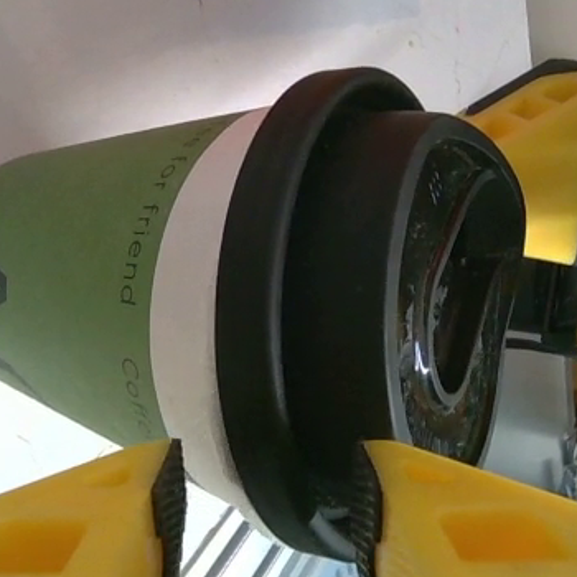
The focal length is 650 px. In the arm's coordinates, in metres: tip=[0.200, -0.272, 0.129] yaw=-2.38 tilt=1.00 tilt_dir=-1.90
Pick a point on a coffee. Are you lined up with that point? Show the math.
Coffee: pixel (109, 284)
Going straight down, the gripper lands at: (267, 472)
Offset right in the image ≈ -0.004 m
Offset up in the image ≈ 0.026 m
Image right, in the arm's axes = (cos(yaw), sin(yaw)) = (cos(-2.38), sin(-2.38)) = (-0.724, -0.690)
Image up, in the arm's axes = (-sin(yaw), cos(yaw)) = (0.690, -0.724)
Move = offset right × image right + offset up × image up = -0.004 × (-0.724, -0.690) + 0.026 × (0.690, -0.724) = (0.021, -0.016) m
New position = tip + move = (0.200, -0.272) + (0.021, -0.016) = (0.221, -0.288) m
Distance to move = √(0.021² + (-0.016)²) = 0.026 m
Lined up (within 0.02 m)? 0.026 ≥ 0.02, so no
